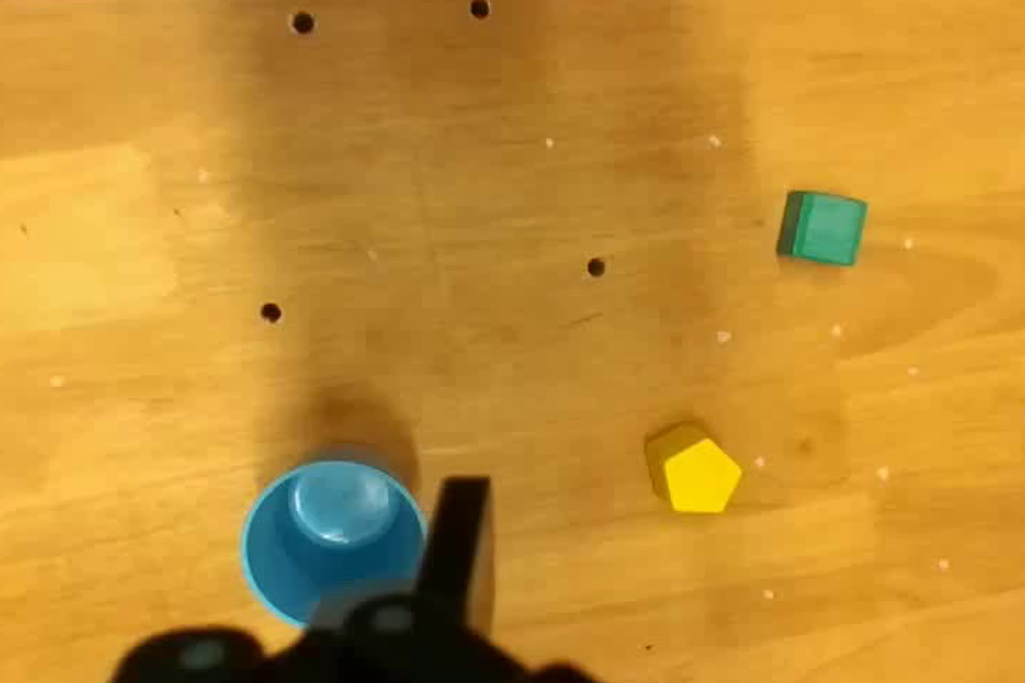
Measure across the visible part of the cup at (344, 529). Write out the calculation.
Real size: about 9.0 cm
Edges: (245, 574), (414, 499)
Size in pixels = sqrt((414 - 245)^2 + (574 - 499)^2) = 185 px
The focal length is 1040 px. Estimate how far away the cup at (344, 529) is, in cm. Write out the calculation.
Depth = focal length * real size / size in pixels = 1040 * 9.0 / 185 = 50.6 cm
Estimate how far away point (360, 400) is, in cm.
50.7
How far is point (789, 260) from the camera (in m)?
0.533
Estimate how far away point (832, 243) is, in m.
0.521
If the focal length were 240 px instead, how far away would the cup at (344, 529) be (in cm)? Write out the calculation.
Depth = focal length * real size / size in pixels = 240 * 9.0 / 185 = 11.7 cm
